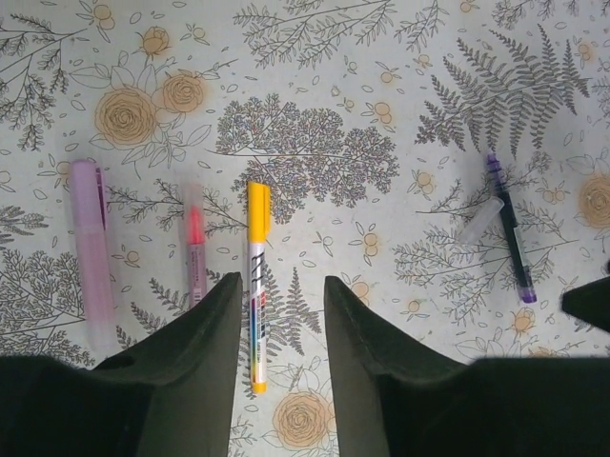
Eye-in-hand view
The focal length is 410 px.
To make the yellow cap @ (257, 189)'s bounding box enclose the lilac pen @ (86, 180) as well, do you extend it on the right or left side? left
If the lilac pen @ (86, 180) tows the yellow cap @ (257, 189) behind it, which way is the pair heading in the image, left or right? left
